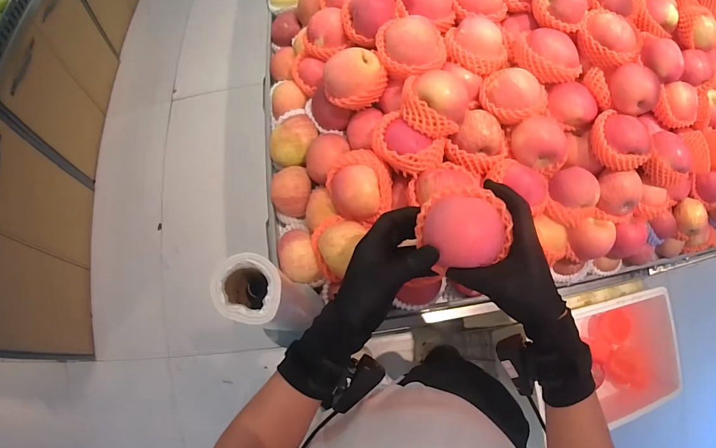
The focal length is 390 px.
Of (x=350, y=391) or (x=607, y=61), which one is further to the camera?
(x=607, y=61)

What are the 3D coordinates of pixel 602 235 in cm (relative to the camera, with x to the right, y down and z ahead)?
(39.5, 1.4, 55.0)

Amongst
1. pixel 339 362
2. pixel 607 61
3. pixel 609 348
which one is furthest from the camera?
pixel 609 348

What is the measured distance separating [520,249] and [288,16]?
0.645m

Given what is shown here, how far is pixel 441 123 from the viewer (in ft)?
1.684

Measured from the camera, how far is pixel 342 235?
0.542 metres

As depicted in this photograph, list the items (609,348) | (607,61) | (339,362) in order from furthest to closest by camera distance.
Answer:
(609,348)
(607,61)
(339,362)

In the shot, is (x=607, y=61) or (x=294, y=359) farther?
(x=607, y=61)

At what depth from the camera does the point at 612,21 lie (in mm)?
449

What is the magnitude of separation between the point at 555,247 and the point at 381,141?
29.9 centimetres

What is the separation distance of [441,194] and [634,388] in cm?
96.3

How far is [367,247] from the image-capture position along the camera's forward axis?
0.413m

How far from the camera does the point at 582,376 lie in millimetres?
334

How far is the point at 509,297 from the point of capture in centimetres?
35.1

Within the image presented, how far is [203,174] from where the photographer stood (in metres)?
1.819

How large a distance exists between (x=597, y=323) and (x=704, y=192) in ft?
1.653

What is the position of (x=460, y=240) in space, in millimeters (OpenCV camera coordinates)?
(94, 15, 357)

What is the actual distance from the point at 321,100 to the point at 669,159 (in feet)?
1.903

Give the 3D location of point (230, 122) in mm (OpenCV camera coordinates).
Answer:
(-637, -500, 1831)

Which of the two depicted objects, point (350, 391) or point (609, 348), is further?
point (609, 348)

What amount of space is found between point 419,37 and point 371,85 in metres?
0.099

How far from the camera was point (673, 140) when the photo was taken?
0.483m

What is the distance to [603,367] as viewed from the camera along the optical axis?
86.9 centimetres
